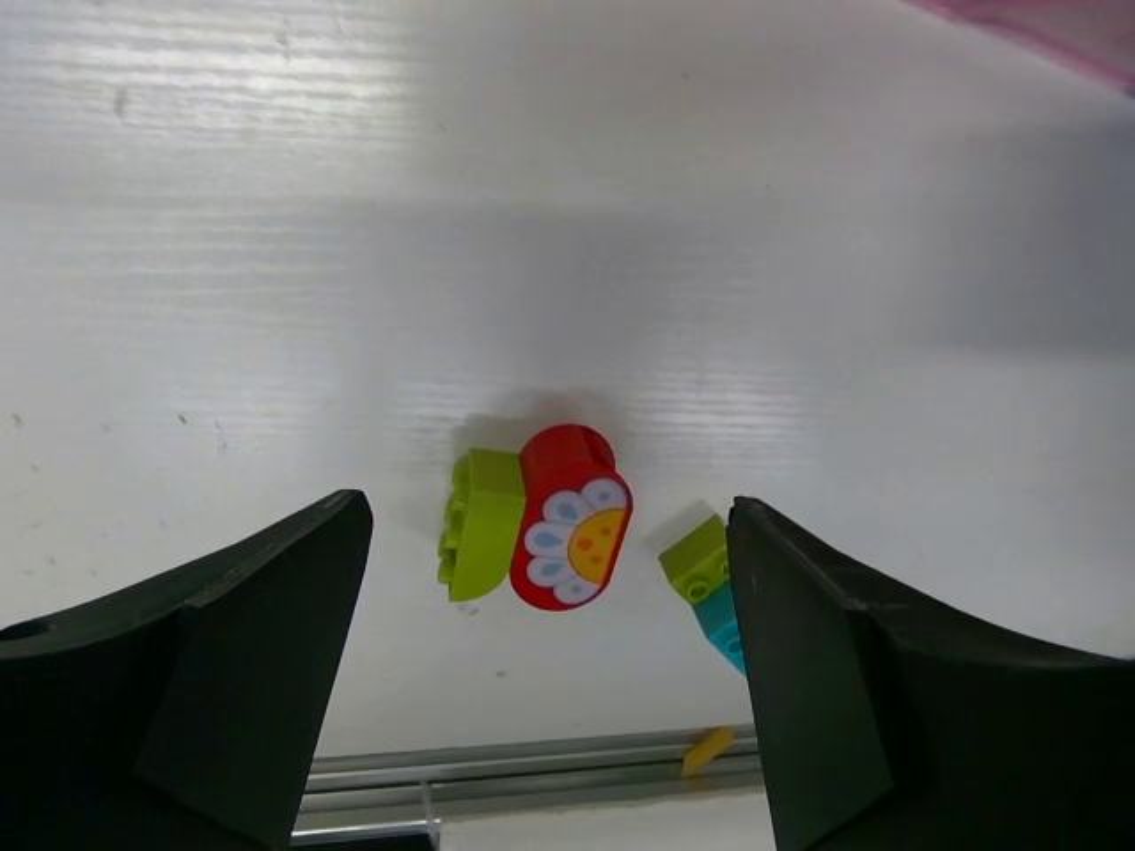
Question: The green lego at (486, 500) width, in centimeters? No need to be exact.
Answer: 3 cm.

Question: Check the length of the green lego at (486, 500). Answer in centimeters. No need to be exact.
Answer: 5 cm.

Question: Depth to the green lego at (486, 500), please. Answer in centimeters. No need to be exact.
Answer: 24 cm.

